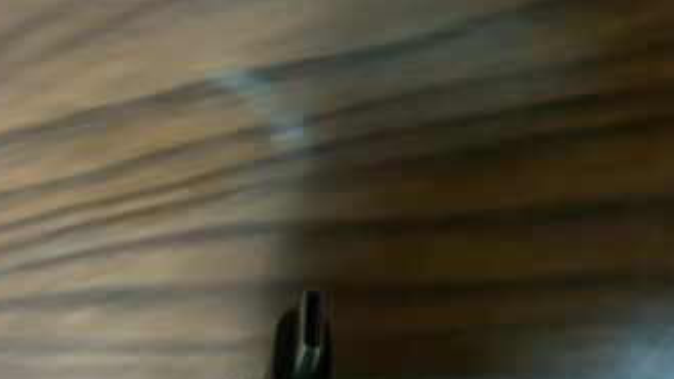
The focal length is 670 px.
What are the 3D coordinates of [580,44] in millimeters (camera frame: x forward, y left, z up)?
(73, -26, 16)

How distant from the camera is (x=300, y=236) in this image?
0.095 meters

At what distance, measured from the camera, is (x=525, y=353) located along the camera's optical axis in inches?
3.53

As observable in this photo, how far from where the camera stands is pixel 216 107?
0.092 metres

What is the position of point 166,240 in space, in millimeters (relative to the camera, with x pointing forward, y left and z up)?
(104, 27, -8)

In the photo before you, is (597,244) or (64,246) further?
(64,246)

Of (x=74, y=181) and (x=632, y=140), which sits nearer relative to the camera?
(x=632, y=140)

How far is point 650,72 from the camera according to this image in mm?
72

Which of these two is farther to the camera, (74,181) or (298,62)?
(74,181)

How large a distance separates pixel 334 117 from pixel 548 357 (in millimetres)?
42

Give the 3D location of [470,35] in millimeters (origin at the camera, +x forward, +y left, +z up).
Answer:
(77, -15, 17)

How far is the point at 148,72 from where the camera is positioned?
94mm

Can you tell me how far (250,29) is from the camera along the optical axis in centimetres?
8.6

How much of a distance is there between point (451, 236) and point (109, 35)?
55 millimetres

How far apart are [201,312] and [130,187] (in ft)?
0.076

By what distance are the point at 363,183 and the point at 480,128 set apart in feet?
0.056

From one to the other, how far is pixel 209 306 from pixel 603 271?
58 millimetres

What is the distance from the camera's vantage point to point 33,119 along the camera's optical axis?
10.4 centimetres

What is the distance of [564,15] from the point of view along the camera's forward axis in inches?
2.87

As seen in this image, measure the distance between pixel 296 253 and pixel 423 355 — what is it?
2.3 centimetres

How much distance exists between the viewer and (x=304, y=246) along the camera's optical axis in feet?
0.313
